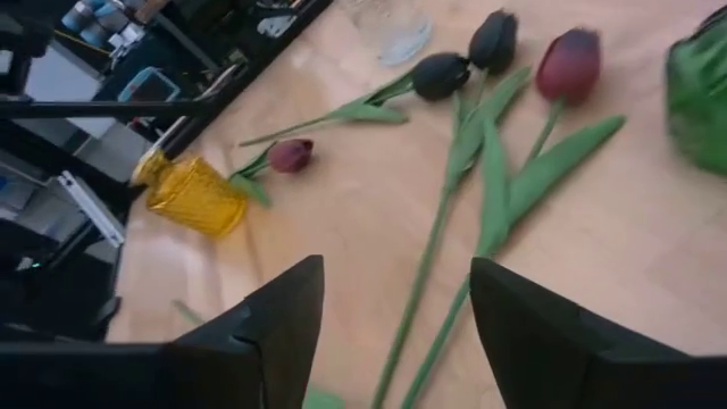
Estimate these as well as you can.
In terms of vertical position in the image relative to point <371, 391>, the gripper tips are further up.
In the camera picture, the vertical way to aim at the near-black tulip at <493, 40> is up.
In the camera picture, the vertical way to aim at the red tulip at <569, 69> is up.
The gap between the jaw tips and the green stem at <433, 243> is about 4.9 inches.
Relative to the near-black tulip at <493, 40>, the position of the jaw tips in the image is lower.
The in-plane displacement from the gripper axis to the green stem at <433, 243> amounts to 1.2 inches to the right and 1.8 inches down.
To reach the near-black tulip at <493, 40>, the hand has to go right.
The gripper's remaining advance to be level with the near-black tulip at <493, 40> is 7.4 inches.
